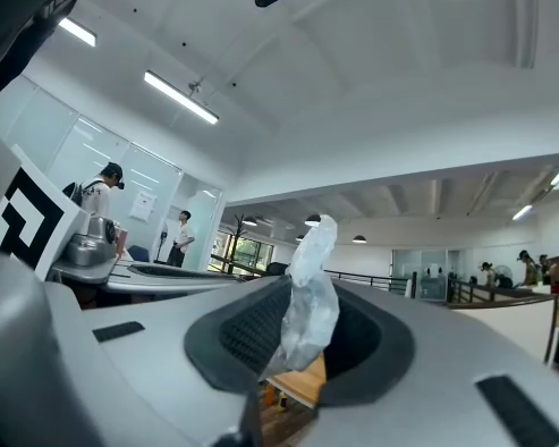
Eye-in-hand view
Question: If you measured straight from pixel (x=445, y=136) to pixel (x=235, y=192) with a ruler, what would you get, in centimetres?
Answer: 367cm

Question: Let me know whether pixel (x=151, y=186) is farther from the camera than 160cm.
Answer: yes

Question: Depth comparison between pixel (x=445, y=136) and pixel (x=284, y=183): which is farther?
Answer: pixel (x=284, y=183)

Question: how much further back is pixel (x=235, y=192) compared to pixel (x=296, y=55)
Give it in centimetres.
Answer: 200cm

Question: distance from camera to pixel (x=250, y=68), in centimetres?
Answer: 203cm

